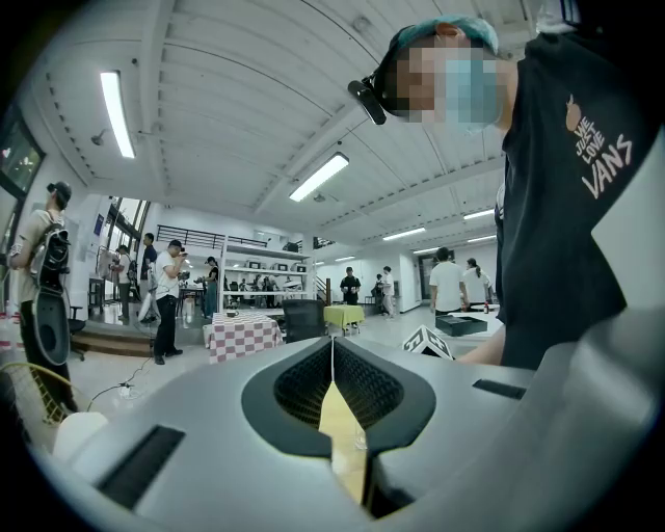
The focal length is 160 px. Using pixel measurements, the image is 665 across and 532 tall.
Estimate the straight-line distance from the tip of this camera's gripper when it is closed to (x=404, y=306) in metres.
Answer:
5.948

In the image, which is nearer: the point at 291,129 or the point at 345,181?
the point at 291,129

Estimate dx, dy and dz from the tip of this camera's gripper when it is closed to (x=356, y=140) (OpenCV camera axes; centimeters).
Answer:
(31.1, -174.6, 168.1)

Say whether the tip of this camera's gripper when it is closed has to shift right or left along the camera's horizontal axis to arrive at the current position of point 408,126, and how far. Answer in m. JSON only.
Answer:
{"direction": "right", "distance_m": 0.944}

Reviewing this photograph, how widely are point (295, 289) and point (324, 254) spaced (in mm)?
2943

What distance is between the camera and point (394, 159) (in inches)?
82.63

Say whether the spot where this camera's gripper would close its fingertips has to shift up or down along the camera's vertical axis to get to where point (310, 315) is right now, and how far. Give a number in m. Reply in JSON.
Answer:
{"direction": "down", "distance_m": 0.540}

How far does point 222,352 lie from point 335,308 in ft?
8.288

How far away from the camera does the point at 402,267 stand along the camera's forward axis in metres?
5.357

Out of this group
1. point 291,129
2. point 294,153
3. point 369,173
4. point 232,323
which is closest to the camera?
point 232,323

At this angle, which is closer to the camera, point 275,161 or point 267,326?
point 267,326

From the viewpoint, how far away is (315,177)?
2.026 metres

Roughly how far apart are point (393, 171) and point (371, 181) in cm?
44.5

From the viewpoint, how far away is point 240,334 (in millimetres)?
1254

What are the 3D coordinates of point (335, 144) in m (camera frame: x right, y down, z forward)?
(0.024, -1.676, 1.869)

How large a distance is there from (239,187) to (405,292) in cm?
580.7

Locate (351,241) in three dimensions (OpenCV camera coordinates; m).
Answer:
(0.615, -0.792, 5.198)

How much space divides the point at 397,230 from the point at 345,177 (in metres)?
3.147

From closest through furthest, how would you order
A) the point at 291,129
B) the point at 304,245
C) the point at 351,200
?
the point at 291,129 < the point at 351,200 < the point at 304,245

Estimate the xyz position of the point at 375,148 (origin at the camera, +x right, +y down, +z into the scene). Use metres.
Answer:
(0.607, -1.687, 1.909)

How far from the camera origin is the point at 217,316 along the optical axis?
5.026 ft

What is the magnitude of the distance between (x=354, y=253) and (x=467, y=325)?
4639 mm

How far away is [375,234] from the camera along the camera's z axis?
532.5 centimetres

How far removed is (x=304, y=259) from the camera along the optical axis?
4040 mm

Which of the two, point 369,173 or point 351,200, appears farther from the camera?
point 351,200

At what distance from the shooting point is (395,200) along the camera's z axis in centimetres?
307.6

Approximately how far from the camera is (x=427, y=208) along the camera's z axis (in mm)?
3536
